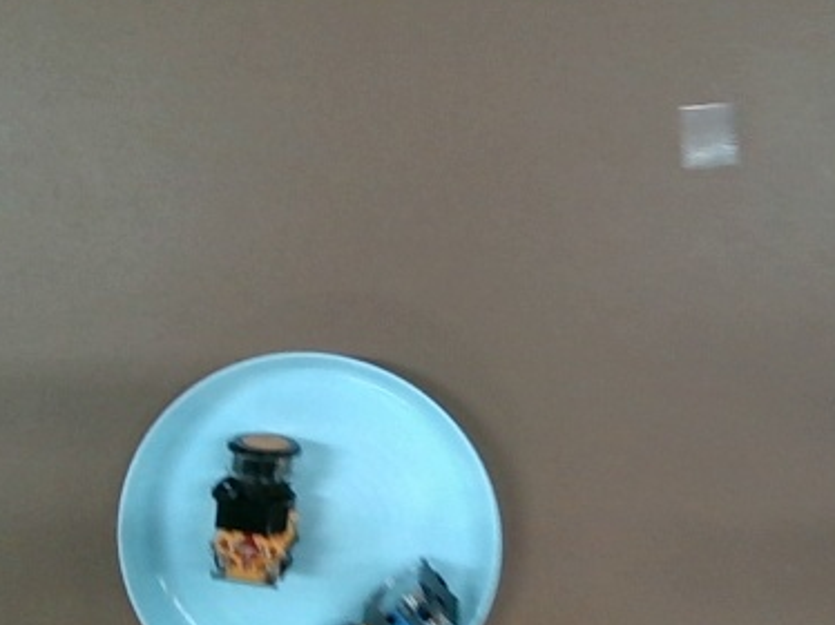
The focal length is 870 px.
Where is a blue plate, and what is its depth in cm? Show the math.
Location: (391, 483)
Opposite edges: (119, 539), (501, 539)
Apparent size = 501 - 119 = 382 px
True size ~ 18.7 cm
Depth = focal length * true size / apparent size = 870 * 18.7 / 382 = 42.6 cm
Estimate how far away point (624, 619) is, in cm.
44.1
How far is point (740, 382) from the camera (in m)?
0.43
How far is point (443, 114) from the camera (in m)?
0.41
